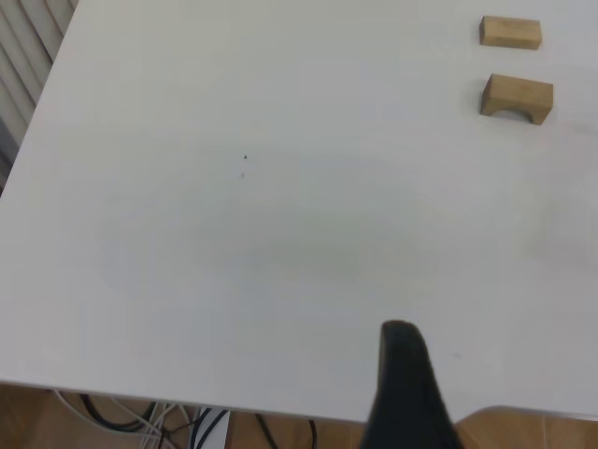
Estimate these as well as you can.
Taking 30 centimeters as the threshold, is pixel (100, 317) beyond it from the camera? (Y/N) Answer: Y
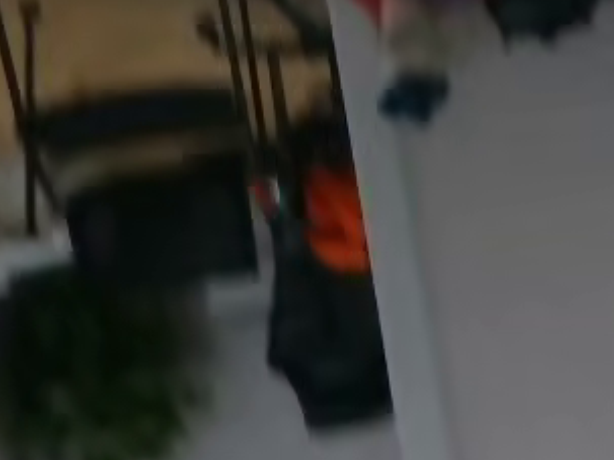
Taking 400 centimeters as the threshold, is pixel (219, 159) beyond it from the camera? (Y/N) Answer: N
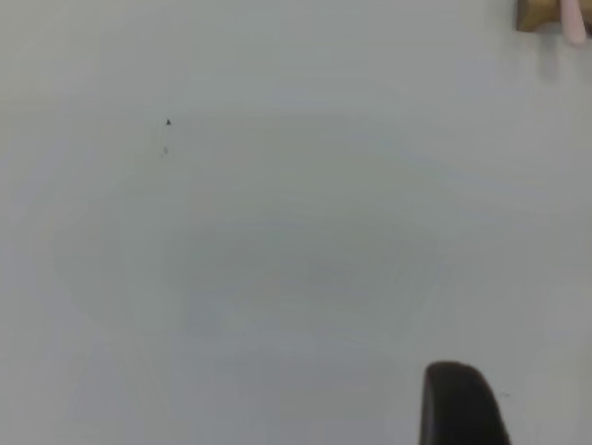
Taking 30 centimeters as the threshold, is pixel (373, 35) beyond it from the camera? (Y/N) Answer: Y
